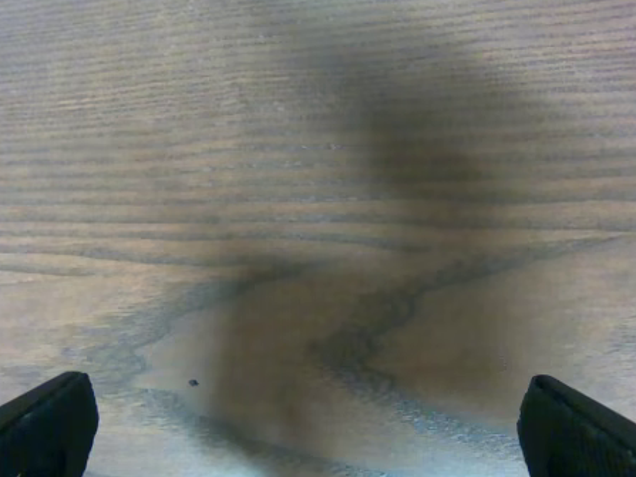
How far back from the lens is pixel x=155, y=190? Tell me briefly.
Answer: Somewhere near 18.9 cm.
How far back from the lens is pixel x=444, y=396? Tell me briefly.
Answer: Somewhere near 15.8 cm.
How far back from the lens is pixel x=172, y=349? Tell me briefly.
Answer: Somewhere near 17.3 cm.
